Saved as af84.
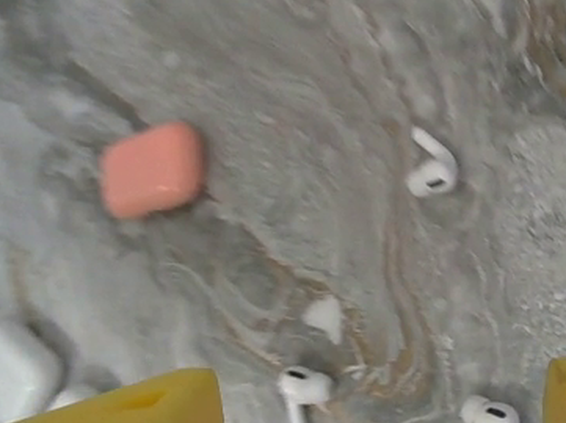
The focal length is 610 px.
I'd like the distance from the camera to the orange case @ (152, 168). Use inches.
Approx. 12.3 inches.
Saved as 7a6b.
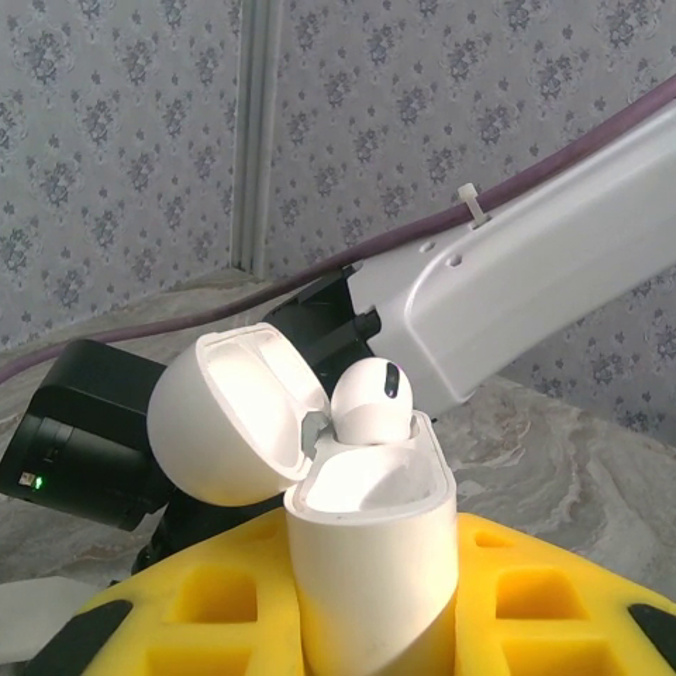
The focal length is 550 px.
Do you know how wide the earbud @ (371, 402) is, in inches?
Approx. 0.6 inches.
